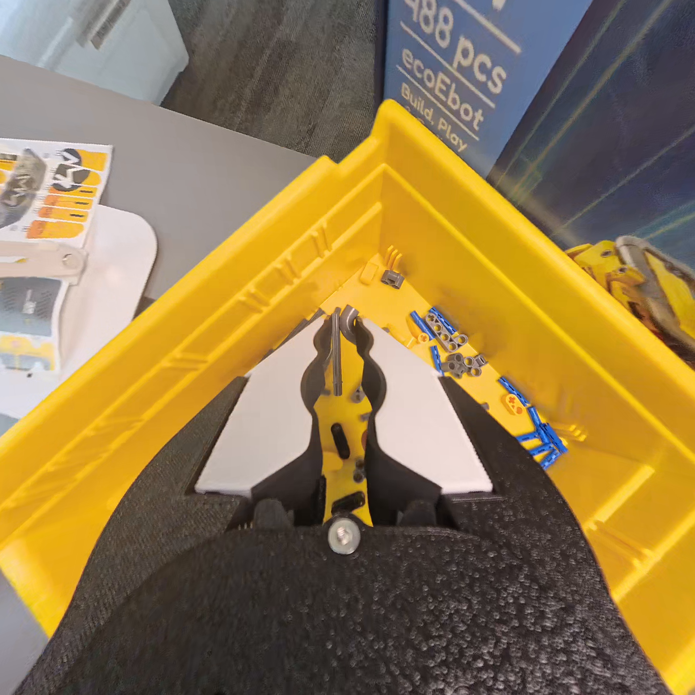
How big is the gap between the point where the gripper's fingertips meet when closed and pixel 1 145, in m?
0.326

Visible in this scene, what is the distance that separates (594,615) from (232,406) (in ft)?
0.278

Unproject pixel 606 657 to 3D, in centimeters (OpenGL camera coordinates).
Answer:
(3.5, -4.2, -4.0)

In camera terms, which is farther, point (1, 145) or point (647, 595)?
point (1, 145)

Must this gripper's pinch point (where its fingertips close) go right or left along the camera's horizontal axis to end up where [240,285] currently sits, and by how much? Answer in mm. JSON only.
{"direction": "left", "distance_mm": 49}

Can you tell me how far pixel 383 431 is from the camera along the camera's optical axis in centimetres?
7.6

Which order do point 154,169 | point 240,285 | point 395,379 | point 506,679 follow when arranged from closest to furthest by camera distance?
point 506,679, point 395,379, point 240,285, point 154,169

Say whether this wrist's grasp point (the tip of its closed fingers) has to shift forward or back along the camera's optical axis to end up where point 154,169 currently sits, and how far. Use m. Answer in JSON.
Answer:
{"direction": "forward", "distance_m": 0.080}

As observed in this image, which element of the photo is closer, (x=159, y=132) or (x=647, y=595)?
(x=647, y=595)

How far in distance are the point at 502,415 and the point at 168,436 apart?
22.4 cm

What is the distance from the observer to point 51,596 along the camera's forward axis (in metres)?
0.153

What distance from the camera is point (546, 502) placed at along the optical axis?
0.061 meters

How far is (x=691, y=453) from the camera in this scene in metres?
0.119

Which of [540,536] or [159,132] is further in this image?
[159,132]

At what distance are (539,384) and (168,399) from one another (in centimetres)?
21.0

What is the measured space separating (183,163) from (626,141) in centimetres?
27.3

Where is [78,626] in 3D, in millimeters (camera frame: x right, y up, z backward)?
(-41, -43, -45)

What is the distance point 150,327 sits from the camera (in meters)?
0.113

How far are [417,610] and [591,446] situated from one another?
7.32 inches

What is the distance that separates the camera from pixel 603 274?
0.102 meters

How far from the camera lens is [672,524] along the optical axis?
120 mm

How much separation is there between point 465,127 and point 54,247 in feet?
0.818

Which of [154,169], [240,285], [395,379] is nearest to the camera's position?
[395,379]

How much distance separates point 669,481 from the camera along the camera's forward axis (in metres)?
0.133

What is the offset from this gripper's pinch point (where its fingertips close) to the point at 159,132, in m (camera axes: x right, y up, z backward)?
(-0.152, 0.160, -0.084)

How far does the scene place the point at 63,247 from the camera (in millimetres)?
197

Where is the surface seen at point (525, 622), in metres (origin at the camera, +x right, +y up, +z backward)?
(0.026, -0.040, -0.042)
